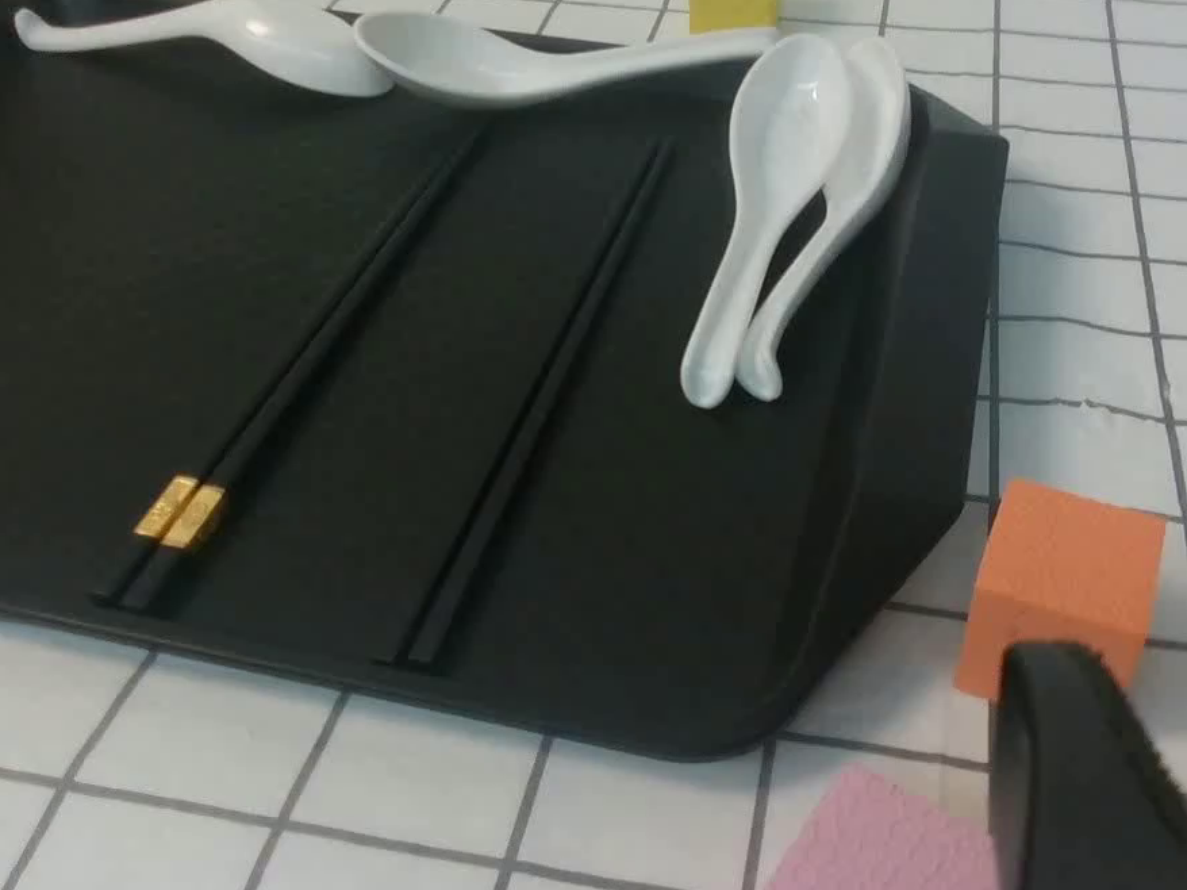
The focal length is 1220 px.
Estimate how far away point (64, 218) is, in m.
0.417
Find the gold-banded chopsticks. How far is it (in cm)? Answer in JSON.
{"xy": [303, 361], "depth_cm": 35.5}
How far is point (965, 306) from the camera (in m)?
0.306
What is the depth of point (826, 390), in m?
0.337
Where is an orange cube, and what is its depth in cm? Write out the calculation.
Location: (1066, 579)
Edges: (975, 582), (1149, 626)
Size in the image = √((1149 − 975)² + (626 − 582)²) = 179 px
Physical size ≈ 3.1 cm
Distance = focal length × physical size / size in the image = 1220 × 3.1 / 179 = 21.1 cm
